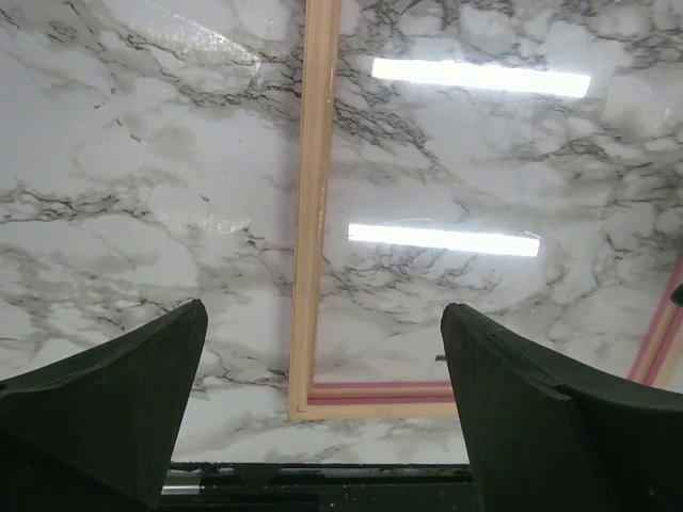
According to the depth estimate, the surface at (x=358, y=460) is 15.2 in from the camera.
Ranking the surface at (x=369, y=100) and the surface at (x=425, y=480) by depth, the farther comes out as the surface at (x=425, y=480).
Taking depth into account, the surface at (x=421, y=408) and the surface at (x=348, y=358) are 3.3 in apart.
